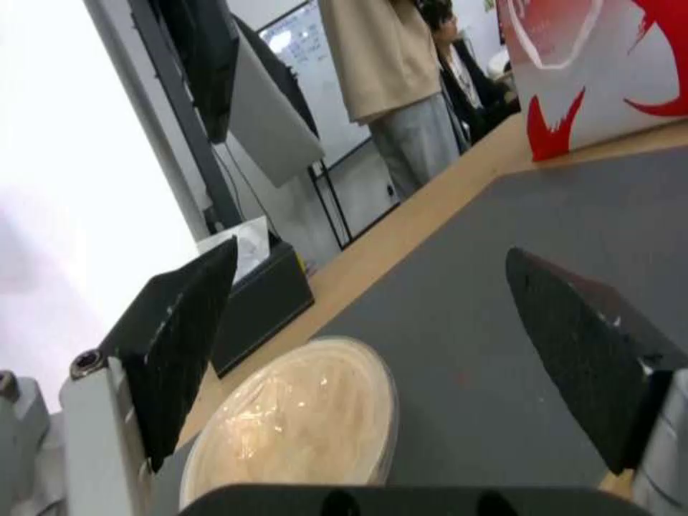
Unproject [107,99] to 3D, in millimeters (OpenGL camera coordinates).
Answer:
(-457, 229, -664)

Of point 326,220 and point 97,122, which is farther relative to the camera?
point 326,220

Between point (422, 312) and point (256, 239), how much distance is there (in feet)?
1.161

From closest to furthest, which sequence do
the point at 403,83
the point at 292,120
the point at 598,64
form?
the point at 598,64, the point at 403,83, the point at 292,120

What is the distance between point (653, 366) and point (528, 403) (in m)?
0.191

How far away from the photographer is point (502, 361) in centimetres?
28.5

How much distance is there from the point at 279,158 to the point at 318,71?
3.511 feet

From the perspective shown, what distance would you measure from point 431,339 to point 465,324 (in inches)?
1.43

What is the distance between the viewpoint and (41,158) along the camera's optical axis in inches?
25.06

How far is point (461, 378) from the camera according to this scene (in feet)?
0.968

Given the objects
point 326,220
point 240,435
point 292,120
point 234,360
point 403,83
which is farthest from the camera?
point 326,220

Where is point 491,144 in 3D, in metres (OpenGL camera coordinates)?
(0.352, 0.204, -0.833)

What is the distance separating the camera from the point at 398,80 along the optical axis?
48.62 inches

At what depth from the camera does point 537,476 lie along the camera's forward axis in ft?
0.661

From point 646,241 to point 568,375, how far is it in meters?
0.290

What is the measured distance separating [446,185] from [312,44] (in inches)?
90.96

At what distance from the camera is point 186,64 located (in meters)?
0.886

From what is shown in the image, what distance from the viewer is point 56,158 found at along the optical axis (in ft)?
2.111

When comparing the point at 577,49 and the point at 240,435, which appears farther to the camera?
the point at 577,49

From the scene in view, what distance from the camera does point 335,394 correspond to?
0.960 feet

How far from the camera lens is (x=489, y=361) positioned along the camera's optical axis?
0.293 m

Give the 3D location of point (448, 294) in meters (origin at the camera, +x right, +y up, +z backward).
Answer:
(0.121, -0.032, -0.406)

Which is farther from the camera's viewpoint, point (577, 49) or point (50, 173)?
point (50, 173)
